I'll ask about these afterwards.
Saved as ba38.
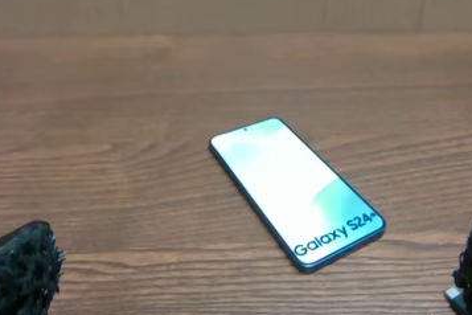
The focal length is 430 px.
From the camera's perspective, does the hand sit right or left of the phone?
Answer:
Left.
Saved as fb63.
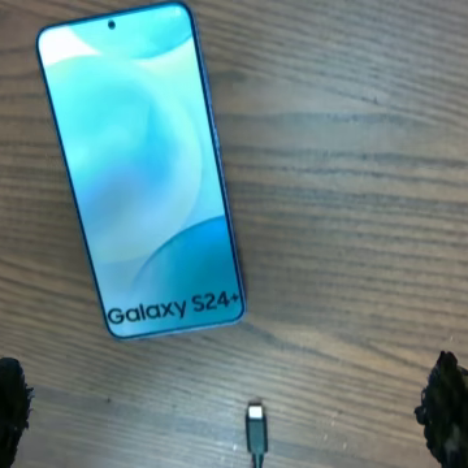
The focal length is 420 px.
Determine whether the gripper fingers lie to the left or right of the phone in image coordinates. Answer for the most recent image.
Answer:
Right.
